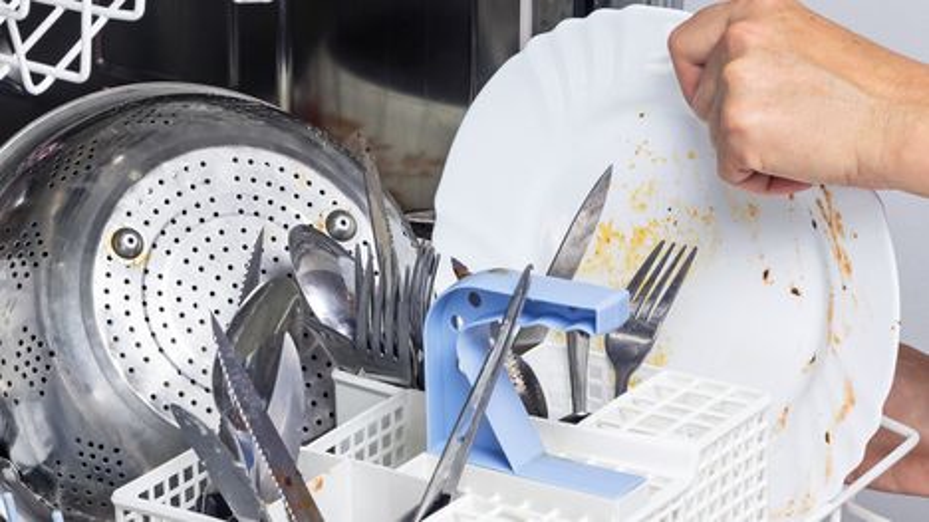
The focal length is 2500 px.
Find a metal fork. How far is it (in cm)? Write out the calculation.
Position in the image: (648, 308)
Endpoints: (616, 393), (675, 245)
Span in pixels = sqrt((675 - 616)^2 + (393 - 245)^2) = 159 px
Real span: about 8.6 cm
Distance from the camera = focal length * real span / span in pixels = 2500 * 8.6 / 159 = 135.2 cm
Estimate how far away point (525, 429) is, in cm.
118.3
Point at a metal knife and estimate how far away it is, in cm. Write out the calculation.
Position in the image: (570, 253)
Endpoints: (521, 354), (612, 165)
Span in pixels = sqrt((612 - 521)^2 + (354 - 165)^2) = 210 px
Real span: about 11.1 cm
Distance from the camera = focal length * real span / span in pixels = 2500 * 11.1 / 210 = 132.1 cm
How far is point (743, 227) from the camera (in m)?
1.403
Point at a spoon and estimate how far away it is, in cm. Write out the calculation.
Position in the image: (324, 276)
Endpoints: (302, 225), (352, 338)
Span in pixels = sqrt((352 - 302)^2 + (338 - 225)^2) = 124 px
Real span: about 6.5 cm
Distance from the camera = focal length * real span / span in pixels = 2500 * 6.5 / 124 = 131.0 cm
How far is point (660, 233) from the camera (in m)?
1.434
